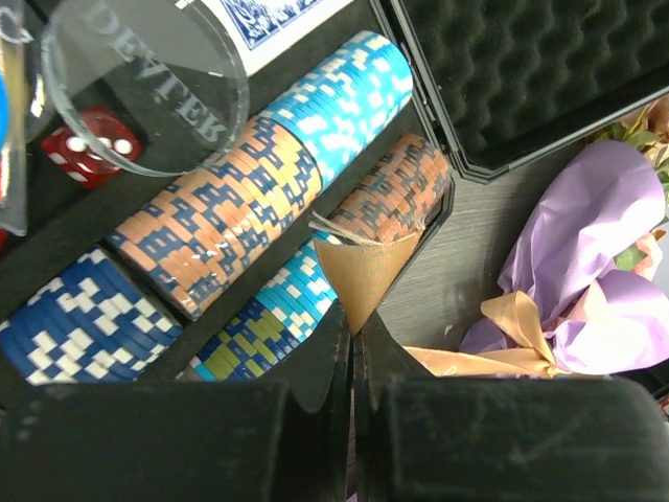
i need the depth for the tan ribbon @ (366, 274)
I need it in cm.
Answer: 10.6 cm.
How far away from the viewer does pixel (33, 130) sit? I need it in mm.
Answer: 126 mm.
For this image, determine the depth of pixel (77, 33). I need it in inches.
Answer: 4.8 in.
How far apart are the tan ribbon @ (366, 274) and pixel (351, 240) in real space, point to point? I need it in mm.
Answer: 83 mm.
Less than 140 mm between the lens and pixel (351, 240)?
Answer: No.
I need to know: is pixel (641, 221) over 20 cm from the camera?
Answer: Yes.
